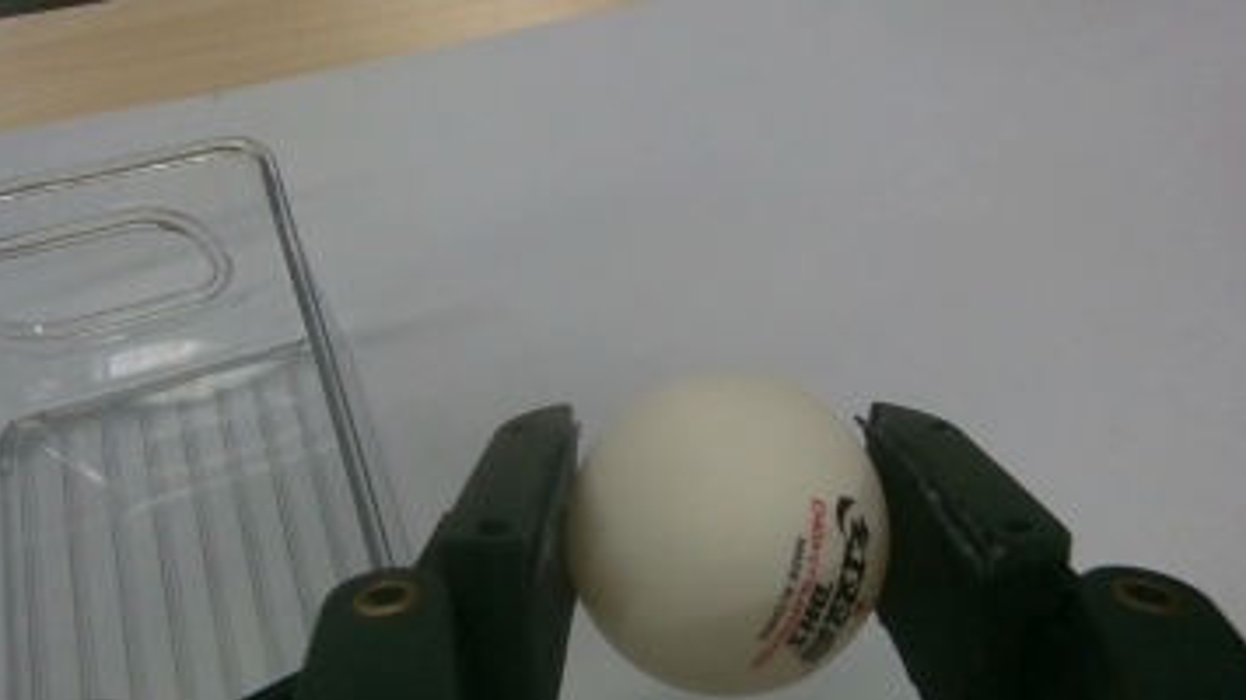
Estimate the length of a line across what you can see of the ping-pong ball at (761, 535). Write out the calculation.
Physical span ≈ 3.6 cm
Edges: (568, 535), (887, 535)
Span in pixels = 887 − 568 = 319 px
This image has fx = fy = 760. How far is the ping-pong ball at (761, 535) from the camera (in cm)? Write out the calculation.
Distance from the camera = focal length × physical span ÷ span in pixels = 760 × 3.6 ÷ 319 = 8.6 cm
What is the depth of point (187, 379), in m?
0.218
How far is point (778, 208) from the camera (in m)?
0.269
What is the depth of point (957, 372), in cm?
24.3
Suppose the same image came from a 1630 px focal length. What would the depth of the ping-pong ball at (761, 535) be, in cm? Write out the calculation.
Distance from the camera = focal length × physical span ÷ span in pixels = 1630 × 3.6 ÷ 319 = 18.4 cm
